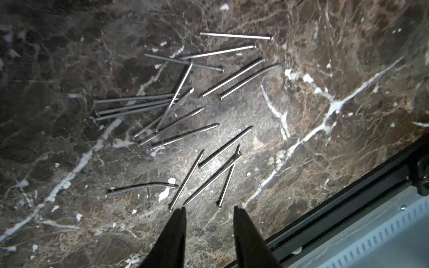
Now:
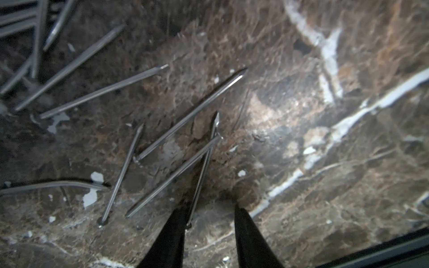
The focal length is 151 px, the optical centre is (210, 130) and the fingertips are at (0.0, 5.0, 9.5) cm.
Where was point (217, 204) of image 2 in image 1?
[235, 192]
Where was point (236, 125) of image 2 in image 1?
[247, 150]
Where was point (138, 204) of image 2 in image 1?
[192, 196]
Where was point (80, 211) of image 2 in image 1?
[155, 204]
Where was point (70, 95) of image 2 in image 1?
[169, 136]
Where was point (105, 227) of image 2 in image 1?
[168, 213]
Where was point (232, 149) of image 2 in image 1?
[245, 161]
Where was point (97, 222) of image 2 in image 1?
[165, 210]
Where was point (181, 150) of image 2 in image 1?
[220, 163]
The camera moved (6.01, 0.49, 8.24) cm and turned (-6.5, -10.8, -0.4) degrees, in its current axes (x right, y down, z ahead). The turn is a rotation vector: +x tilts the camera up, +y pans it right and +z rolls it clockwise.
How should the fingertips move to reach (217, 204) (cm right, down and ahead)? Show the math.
In image 1: (235, 192)
Lens distortion: small
Without the rotation = (235, 192) rotated by (6.5, 10.8, 0.4) degrees = (264, 176)
Disparity in x = 264 - 217 = 47 px
Pixels from centre = 264 - 210 = 54 px
Depth = (focal length * move right - pixels from centre * move ahead) / disparity = (151 * 6.01 - 54 * 8.24) / 47 = (907.51 - 444.96) / 47 = 462.55 / 47 = 9.8 cm
Right of the camera: about 0.4 cm
Down from the camera: about 4.6 cm
From the fingertips = (right, down, depth) - fingertips = (0.4, 4.6, 9.8) - (0.0, 5.0, 9.5) = (0.4, -0.4, 0.3) cm
Between the fingers? maybe
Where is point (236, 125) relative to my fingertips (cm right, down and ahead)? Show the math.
In image 1: (247, 150)
Lens distortion: small
Without the rotation = (247, 150) rotated by (6.5, 10.8, 0.4) degrees = (278, 134)
Disparity in x = 278 - 236 = 42 px
Pixels from centre = 278 - 210 = 68 px
Depth = (focal length * move right - pixels from centre * move ahead) / disparity = (151 * 6.01 - 68 * 8.24) / 42 = (907.51 - 560.32) / 42 = 347.19 / 42 = 8.3 cm
Right of the camera = (x - centre x) * depth / focal length = (236 - 210) * 8.3 / 151 = 1.4 cm
Down from the camera = (y - centre y) * depth / focal length = (125 - 130) * 8.3 / 151 = -0.3 cm
From the fingertips = (right, down, depth) - fingertips = (1.4, -0.3, 8.3) - (0.0, 5.0, 9.5) = (1.4, -5.3, -1.2) cm
Between the fingers? no
